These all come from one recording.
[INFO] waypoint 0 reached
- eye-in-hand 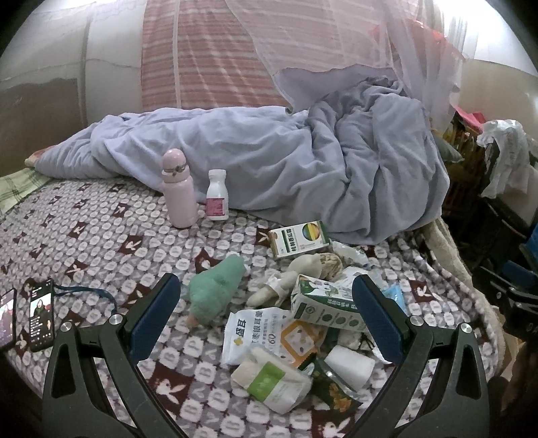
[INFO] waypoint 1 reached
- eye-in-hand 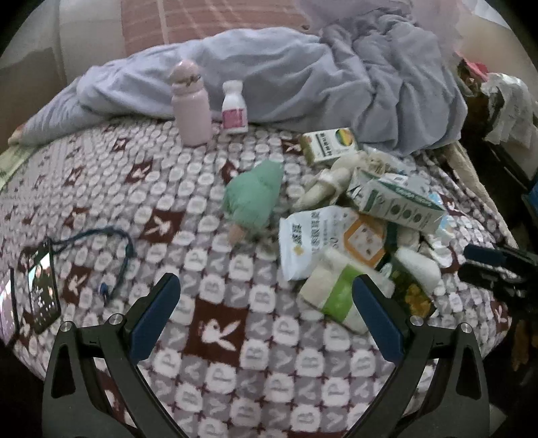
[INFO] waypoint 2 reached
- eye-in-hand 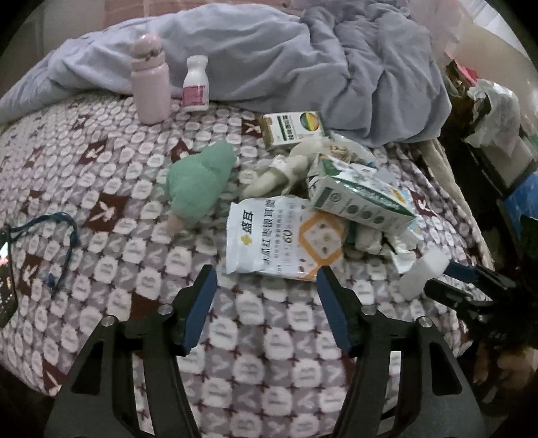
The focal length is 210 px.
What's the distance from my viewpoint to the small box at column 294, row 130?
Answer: Approx. 284 millimetres
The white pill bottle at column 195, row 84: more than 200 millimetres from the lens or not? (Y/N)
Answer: Y
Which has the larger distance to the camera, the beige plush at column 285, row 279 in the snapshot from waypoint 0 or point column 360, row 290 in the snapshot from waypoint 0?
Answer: The beige plush at column 285, row 279 in the snapshot from waypoint 0
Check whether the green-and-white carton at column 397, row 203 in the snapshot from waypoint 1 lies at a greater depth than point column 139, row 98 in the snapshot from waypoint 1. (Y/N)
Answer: N
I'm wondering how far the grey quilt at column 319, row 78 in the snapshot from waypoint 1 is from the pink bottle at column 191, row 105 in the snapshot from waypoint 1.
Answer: Approx. 224 millimetres
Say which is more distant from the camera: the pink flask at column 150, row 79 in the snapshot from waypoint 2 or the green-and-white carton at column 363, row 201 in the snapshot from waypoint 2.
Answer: The pink flask
